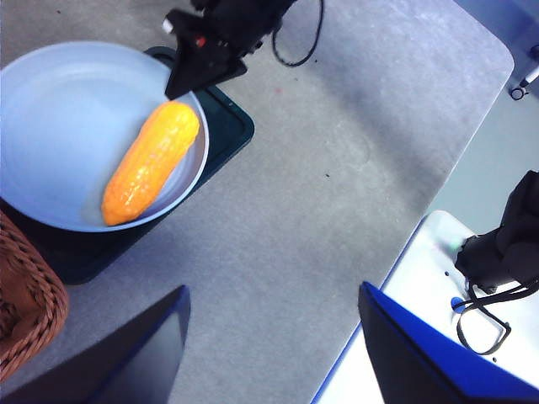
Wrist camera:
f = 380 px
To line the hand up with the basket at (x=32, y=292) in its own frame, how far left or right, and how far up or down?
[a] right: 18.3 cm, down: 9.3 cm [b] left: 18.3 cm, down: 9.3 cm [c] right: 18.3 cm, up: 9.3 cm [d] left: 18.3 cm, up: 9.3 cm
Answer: b
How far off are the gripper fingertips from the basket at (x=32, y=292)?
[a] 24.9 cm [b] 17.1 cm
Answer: a
